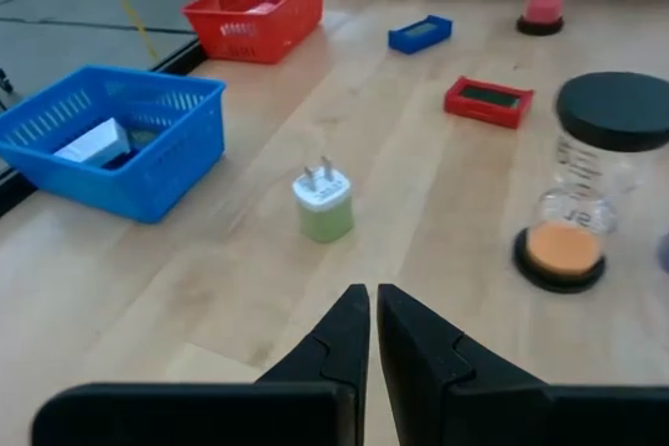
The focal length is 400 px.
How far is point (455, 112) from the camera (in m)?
0.330
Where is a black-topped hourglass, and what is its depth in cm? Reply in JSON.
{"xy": [589, 185], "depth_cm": 16.9}
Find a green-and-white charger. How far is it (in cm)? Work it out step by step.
Pixel: (323, 203)
Edge pixels: (317, 166), (333, 240)
Apparent span = sqrt((333 - 317)^2 + (240 - 166)^2) = 76 px
Real span ≈ 4.6 cm
Depth = focal length * real span / apparent span = 400 * 4.6 / 76 = 24.2 cm
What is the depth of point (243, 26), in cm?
41.2
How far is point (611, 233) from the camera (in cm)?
23.2
